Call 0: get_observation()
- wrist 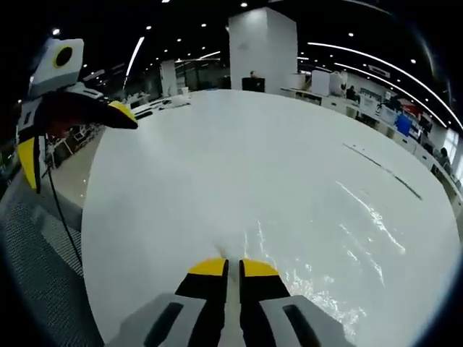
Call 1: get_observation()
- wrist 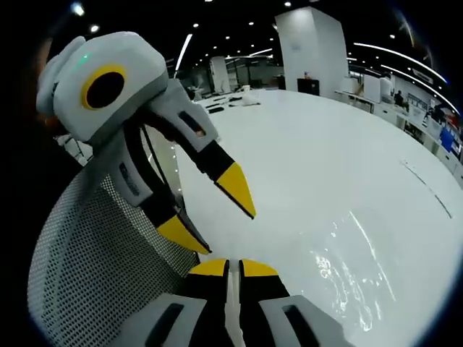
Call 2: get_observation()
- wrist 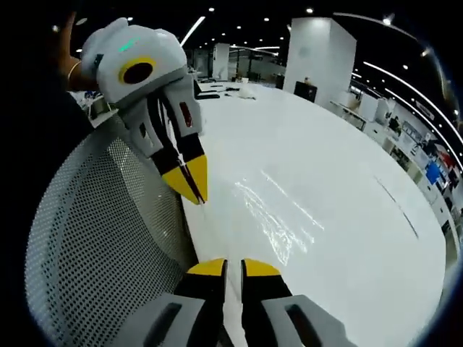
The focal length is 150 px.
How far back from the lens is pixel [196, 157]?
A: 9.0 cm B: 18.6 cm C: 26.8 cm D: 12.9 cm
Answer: D
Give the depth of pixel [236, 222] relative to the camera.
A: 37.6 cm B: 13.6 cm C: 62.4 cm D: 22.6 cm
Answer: D
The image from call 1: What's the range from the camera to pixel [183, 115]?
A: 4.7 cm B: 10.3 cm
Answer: B
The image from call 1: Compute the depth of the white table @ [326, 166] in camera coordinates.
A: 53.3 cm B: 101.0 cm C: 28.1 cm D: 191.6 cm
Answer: C
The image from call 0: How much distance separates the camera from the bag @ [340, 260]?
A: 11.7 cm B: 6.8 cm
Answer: A
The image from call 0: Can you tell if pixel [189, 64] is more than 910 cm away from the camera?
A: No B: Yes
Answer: A
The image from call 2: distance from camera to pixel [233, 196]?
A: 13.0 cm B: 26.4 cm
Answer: B
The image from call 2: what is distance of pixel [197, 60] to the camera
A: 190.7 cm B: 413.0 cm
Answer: B
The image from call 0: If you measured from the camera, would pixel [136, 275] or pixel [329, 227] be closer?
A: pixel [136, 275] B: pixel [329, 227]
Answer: A
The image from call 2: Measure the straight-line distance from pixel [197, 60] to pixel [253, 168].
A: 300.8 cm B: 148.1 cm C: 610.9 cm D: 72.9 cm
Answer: C
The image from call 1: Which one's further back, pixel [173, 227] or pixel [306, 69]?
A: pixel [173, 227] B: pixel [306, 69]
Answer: B
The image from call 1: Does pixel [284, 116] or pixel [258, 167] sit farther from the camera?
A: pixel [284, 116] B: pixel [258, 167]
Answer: A
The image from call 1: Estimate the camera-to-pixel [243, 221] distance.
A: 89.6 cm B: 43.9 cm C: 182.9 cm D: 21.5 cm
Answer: D
